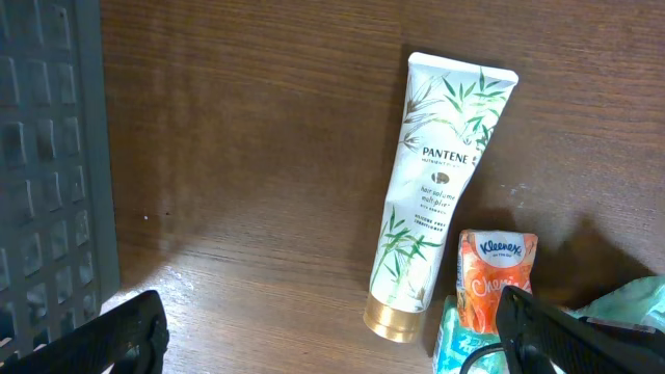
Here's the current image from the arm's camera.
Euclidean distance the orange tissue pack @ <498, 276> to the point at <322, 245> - 0.142 meters
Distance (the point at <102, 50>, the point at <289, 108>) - 0.166 meters
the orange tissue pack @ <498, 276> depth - 0.250 meters
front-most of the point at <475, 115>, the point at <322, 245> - the point at <475, 115>
